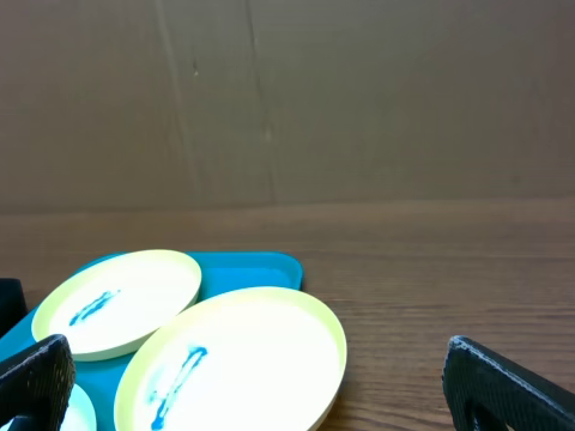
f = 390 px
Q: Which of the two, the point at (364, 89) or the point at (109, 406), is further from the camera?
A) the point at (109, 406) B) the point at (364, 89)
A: B
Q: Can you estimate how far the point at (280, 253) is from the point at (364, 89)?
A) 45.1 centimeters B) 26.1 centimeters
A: B
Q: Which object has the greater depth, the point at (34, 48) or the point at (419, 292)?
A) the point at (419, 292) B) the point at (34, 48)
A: B
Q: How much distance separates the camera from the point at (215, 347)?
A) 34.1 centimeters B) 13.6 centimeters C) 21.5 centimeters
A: A
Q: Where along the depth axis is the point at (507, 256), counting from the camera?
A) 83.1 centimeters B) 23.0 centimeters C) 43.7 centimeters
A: C
